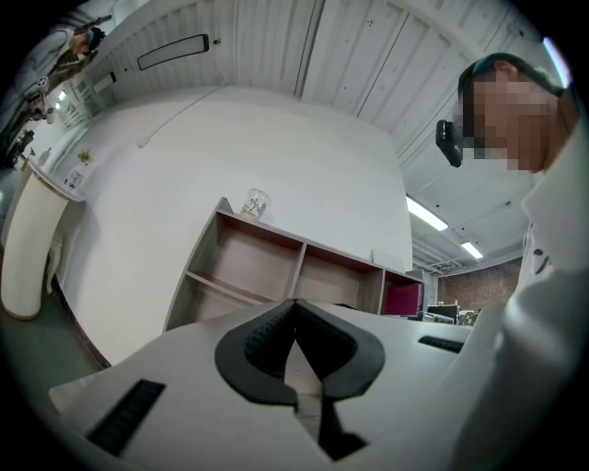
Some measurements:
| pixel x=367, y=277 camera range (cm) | 51.5 |
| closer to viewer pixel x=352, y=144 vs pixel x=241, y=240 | pixel x=241, y=240 |
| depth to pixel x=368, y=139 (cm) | 98.1 |
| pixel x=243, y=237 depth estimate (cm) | 51.3 |
